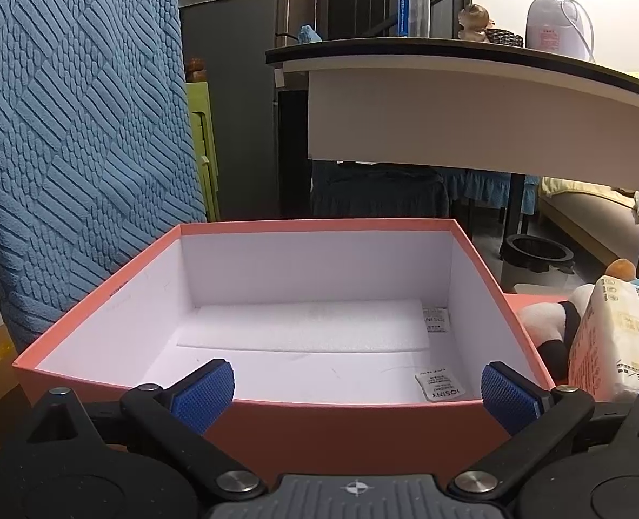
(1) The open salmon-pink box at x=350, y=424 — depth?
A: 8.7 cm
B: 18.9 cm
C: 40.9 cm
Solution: B
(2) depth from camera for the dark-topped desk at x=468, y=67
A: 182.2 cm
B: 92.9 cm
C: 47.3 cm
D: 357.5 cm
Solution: C
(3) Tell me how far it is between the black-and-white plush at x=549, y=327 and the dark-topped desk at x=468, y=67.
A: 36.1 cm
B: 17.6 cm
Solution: A
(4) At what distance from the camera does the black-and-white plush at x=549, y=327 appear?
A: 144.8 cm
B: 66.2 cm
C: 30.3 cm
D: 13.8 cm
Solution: C
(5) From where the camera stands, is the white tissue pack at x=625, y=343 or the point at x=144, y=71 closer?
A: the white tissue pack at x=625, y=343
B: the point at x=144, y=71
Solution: A
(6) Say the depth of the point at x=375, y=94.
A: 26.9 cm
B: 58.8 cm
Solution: B
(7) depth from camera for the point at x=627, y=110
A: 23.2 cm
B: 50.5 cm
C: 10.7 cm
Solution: B
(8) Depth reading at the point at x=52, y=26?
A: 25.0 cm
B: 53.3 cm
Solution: A
